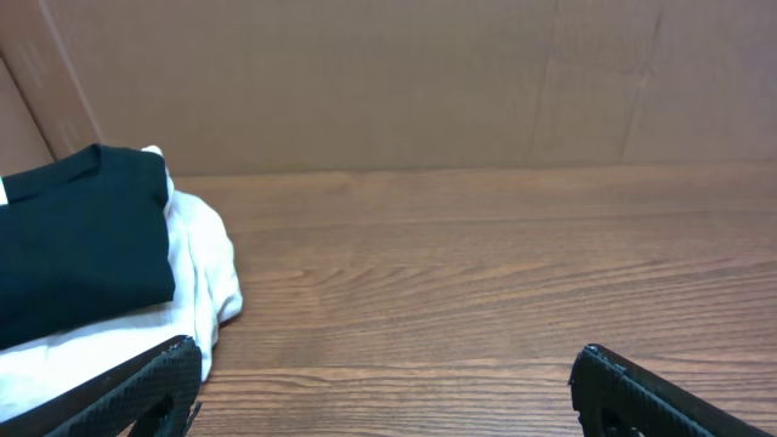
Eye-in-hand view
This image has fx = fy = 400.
Depth-wise, along the approach, the black garment @ (85, 267) lies in front of the fingers by 14 centimetres.
Measured sideways from the fingers, the position of the black garment @ (85, 267) is 19 centimetres left.
